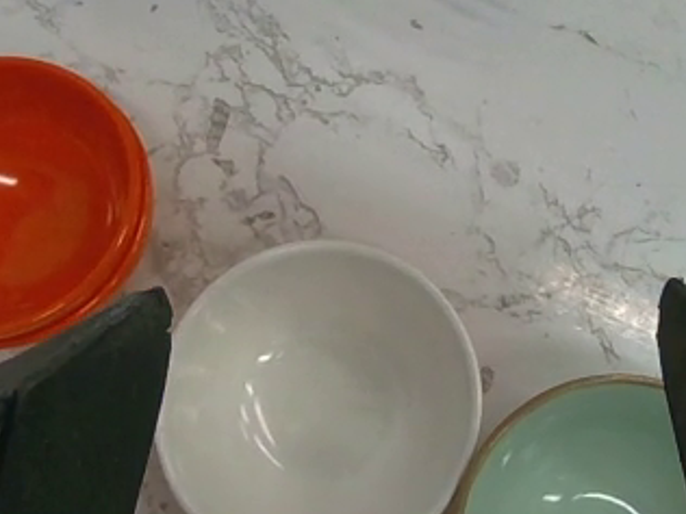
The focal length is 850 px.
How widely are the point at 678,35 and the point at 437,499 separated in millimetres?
248

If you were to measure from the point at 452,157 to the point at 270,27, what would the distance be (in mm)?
110

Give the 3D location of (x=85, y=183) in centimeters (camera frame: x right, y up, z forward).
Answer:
(-10.4, 3.1, 35.7)

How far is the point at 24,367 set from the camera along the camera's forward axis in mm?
112

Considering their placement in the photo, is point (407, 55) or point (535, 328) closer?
point (535, 328)

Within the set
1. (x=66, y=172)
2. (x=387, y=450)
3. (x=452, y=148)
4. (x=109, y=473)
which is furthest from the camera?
(x=452, y=148)

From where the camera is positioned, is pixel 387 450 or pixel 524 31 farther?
pixel 524 31

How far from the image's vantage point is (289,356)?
0.36 meters

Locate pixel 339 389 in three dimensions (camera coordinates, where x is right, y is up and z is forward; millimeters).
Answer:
(-1, -55, 361)

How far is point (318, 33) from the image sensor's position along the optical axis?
406mm

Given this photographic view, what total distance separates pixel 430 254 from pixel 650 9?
0.537 feet

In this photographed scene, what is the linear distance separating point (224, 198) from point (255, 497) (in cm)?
13.4

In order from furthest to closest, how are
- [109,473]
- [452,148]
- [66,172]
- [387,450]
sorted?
[452,148] → [66,172] → [387,450] → [109,473]

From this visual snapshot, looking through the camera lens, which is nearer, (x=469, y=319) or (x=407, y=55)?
(x=469, y=319)

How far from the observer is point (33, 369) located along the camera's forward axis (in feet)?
0.36

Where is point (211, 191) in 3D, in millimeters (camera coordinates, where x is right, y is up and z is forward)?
(-59, 30, 391)

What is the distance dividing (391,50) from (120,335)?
296mm

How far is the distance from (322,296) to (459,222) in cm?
7.8

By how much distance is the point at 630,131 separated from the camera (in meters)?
0.38

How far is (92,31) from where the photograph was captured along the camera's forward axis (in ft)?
1.36

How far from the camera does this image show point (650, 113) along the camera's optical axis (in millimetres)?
383

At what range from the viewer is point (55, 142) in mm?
358

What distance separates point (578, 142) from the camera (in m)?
0.38
